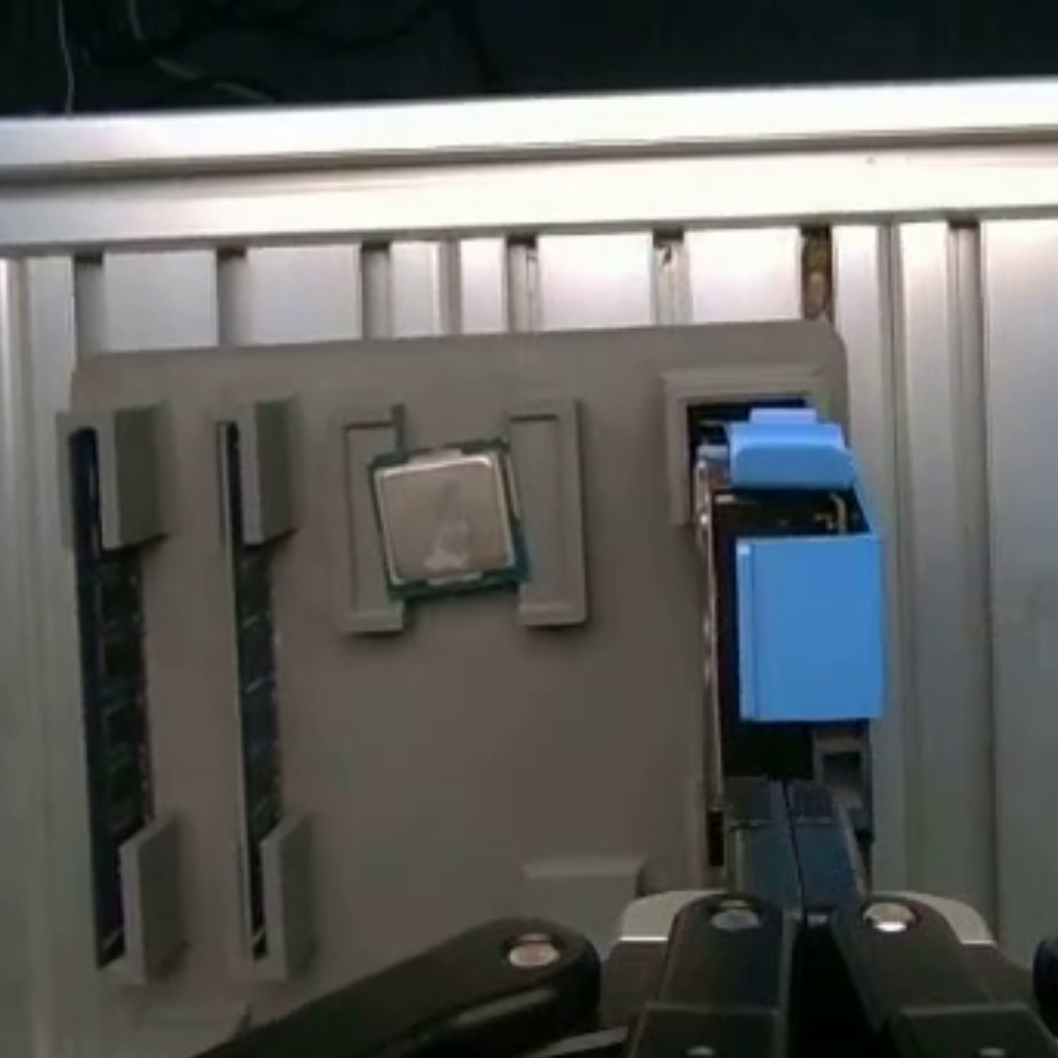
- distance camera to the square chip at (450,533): 31.2 cm
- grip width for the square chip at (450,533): 3.5 cm
